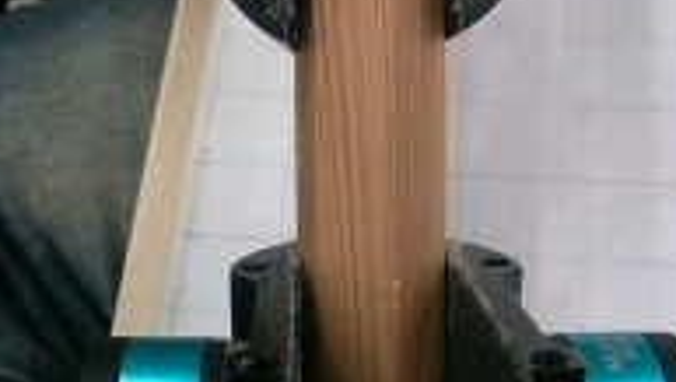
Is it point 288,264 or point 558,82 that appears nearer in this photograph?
point 288,264

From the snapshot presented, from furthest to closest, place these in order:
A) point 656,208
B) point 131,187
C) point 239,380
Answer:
point 131,187 → point 656,208 → point 239,380

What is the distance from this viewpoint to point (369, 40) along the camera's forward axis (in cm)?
8.7

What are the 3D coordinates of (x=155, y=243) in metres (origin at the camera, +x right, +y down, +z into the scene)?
(-0.047, 0.013, 0.191)

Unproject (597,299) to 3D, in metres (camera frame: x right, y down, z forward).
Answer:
(0.057, 0.024, 0.171)

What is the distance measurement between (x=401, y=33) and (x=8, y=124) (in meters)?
0.25

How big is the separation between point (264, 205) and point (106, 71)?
0.14 metres

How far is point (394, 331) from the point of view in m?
0.08

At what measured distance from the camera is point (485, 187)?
18.6cm

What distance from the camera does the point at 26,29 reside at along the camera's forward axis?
0.33m

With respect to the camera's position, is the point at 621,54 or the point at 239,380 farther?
the point at 621,54

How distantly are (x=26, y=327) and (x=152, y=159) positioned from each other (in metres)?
0.12

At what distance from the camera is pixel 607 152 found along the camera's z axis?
0.19 meters

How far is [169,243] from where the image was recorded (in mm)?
190

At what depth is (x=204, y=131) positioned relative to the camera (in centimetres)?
20.3

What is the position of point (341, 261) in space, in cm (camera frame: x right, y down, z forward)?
(0.0, 0.8, 8.4)

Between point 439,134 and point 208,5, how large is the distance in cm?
15.0

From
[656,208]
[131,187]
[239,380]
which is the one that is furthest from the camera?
[131,187]

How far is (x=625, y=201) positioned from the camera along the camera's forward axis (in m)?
0.18

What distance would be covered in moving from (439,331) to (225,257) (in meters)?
0.10

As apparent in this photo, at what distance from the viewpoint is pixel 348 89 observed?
86 millimetres

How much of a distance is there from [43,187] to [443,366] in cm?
23.9

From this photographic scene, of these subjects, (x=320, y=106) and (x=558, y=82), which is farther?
(x=558, y=82)
